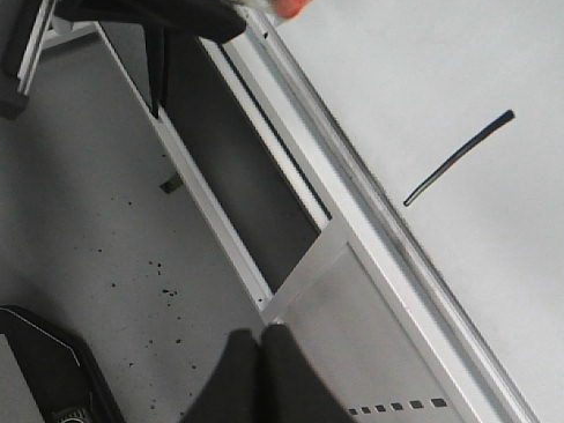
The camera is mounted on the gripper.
(1) From this vantage point, how far off is the surface at [57, 327]? No need to be exact.
Solution: about 102 centimeters
(2) Distance of the surface at [188, 31] from the lens? No need to be exact.
Solution: about 23 centimeters
(3) Is the surface at [485, 268] set back farther from the camera than the surface at [19, 304]? Yes or no?
Solution: no
(4) How far off is the surface at [534, 323] from whoever took this picture? No need to be exact.
Solution: about 27 centimeters
